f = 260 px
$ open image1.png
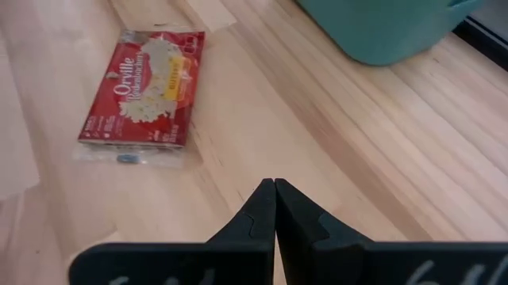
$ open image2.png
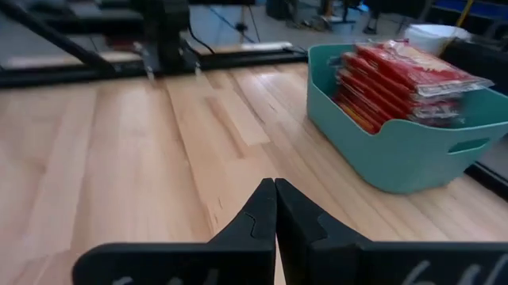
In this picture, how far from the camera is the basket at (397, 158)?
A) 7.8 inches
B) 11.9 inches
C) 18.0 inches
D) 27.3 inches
B
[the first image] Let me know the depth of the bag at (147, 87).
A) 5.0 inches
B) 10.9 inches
B
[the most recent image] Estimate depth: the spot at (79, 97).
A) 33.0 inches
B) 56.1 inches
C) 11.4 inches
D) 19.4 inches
D
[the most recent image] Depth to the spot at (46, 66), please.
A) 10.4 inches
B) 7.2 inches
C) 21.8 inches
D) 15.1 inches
C
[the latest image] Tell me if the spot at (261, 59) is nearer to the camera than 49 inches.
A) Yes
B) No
A
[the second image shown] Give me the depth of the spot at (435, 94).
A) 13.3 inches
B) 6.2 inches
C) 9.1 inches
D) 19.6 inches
A
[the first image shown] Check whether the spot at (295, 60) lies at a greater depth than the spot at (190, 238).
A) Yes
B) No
A
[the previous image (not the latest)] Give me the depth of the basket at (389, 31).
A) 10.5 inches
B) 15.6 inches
A
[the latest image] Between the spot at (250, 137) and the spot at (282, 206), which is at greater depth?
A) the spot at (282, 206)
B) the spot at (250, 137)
B
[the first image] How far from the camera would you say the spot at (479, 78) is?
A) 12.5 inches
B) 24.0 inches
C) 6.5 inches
A
